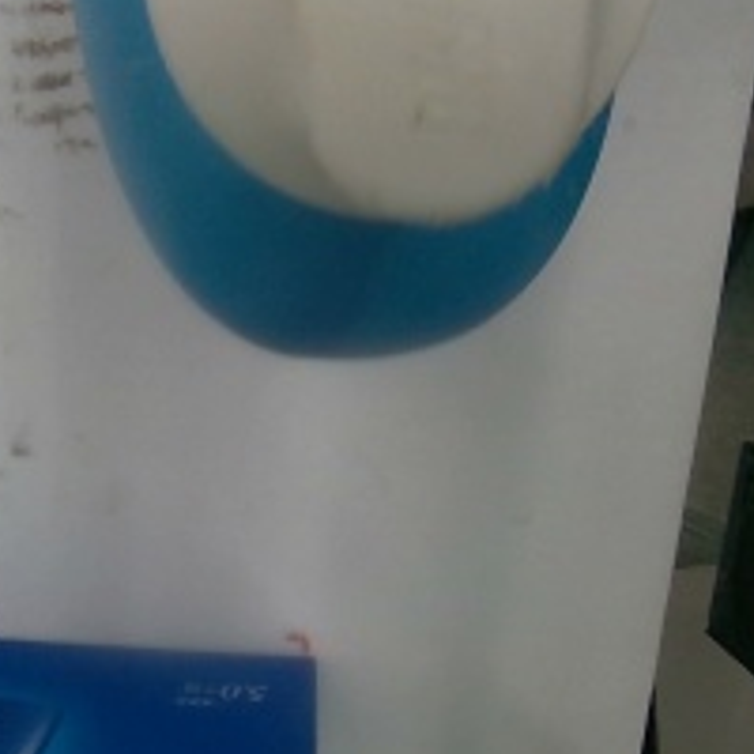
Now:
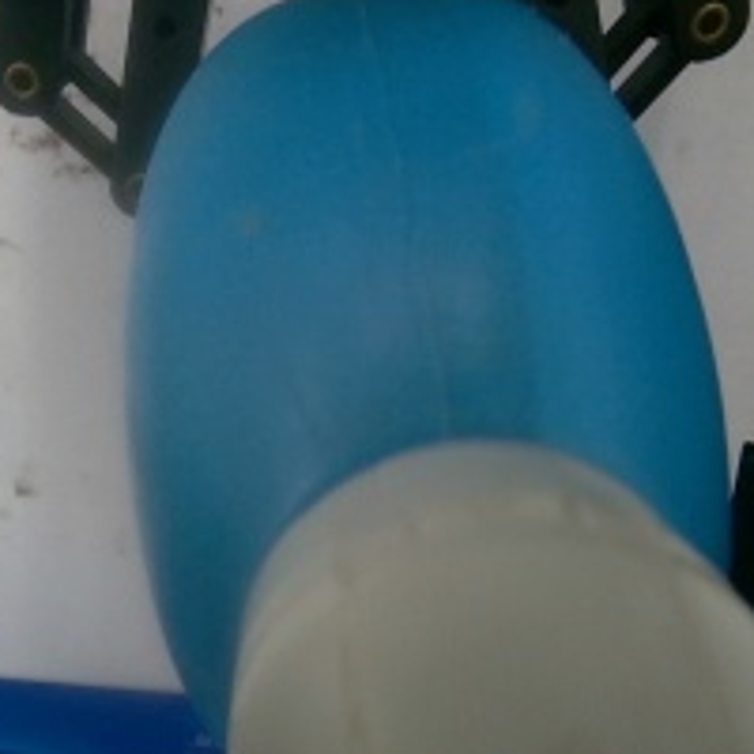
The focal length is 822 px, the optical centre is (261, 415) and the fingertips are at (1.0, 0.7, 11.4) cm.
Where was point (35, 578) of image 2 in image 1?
[32, 538]
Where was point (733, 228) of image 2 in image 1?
[671, 196]
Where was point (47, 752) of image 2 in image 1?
[42, 698]
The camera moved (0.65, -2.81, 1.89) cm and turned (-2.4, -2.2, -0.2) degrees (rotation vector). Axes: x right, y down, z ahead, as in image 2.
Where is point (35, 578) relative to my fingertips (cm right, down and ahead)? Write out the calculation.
Match in image 1: (32, 538)
Lens distortion: small
Without the rotation = (32, 538) rotated by (2.4, 2.2, 0.2) degrees = (66, 501)
Shift in y = 501 − 578 = -77 px
Pixels from centre = 501 − 415 = 86 px
Depth = (focal length × move down − pixels from centre × move ahead) / shift = (822 × (-2.81) − 86 × 1.89) / (-77) = (-2309.82 − 162.54) / (-77) = -2472.36 / (-77) = 32.1 cm
Right of the camera = (x − centre x) × depth / focal length = (35 − 261) × 32.1 / 822 = -8.8 cm
Down from the camera = (y − centre y) × depth / focal length = (578 − 415) × 32.1 / 822 = 6.4 cm
From the fingertips = (right, down, depth) − fingertips = (-8.8, 6.4, 32.1) − (1.0, 0.7, 11.4) = (-9.8, 5.7, 20.7) cm
Is that point where the fingertips would close? no
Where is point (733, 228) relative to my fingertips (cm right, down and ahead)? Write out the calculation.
Match in image 1: (671, 196)
Lens distortion: small
Without the rotation = (671, 196) rotated by (2.4, 2.2, 0.2) degrees = (717, 155)
Shift in y = 155 − 228 = -73 px
Pixels from centre = 155 − 415 = -260 px
Depth = (focal length × move down − pixels from centre × move ahead) / shift = (822 × (-2.81) − (-260) × 1.89) / (-73) = (-2309.82 − (-491.4)) / (-73) = -1818.42 / (-73) = 24.9 cm
Right of the camera ≈ 14.5 cm
Down from the camera ≈ -5.7 cm
From the fingertips = (right, down, depth) − fingertips = (14.5, -5.7, 24.9) − (1.0, 0.7, 11.4) = (13.5, -6.4, 13.5) cm
Is that point where the fingertips would close? no
